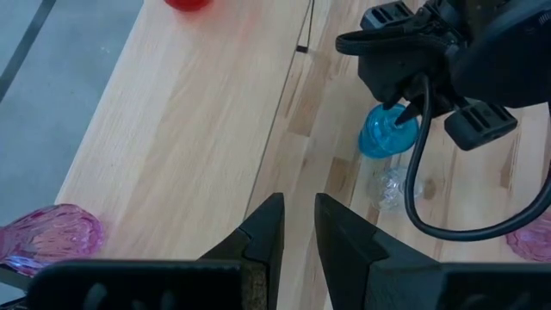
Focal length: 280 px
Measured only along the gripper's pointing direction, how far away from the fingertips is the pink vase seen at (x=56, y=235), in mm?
Roughly 97 millimeters
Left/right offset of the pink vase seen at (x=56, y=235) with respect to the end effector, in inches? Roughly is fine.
8 inches left
